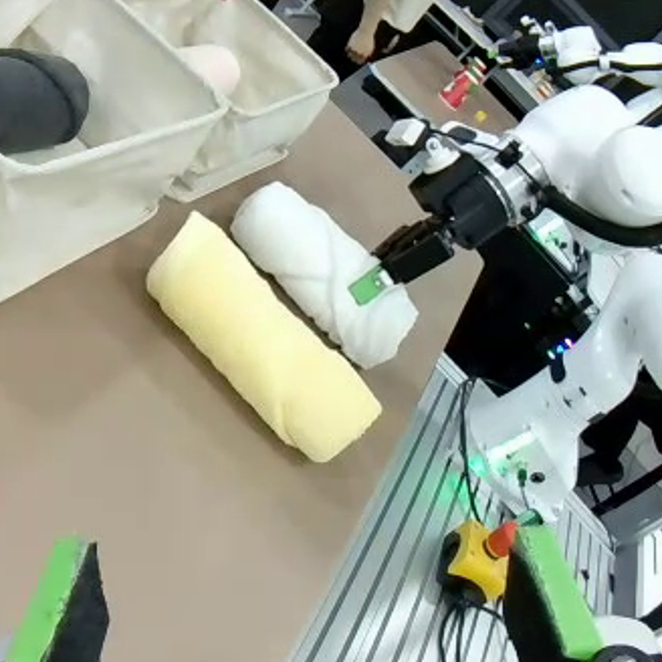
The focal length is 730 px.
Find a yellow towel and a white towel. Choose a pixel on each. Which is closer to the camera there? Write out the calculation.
Yellow towel: at (257, 334), depth ≈ 56.1 cm
White towel: at (317, 267), depth ≈ 69.8 cm
Compare the depths: 56.1 < 69.8
Closer to the camera: yellow towel
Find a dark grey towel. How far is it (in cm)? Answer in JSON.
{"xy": [13, 91], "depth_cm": 51.5}
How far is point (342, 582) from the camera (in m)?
0.758
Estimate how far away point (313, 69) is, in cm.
86.7
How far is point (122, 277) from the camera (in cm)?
58.7
